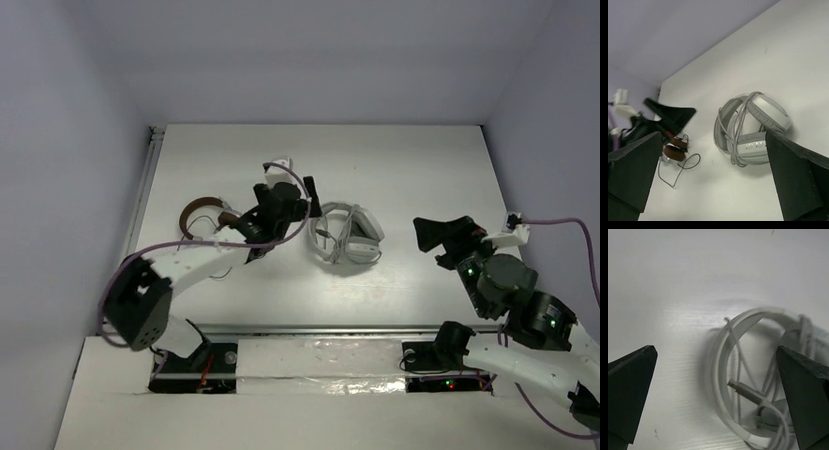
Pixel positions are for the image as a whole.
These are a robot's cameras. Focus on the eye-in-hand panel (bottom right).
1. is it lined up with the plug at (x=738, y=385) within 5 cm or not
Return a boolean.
false
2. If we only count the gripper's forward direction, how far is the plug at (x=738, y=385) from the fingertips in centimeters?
1.9
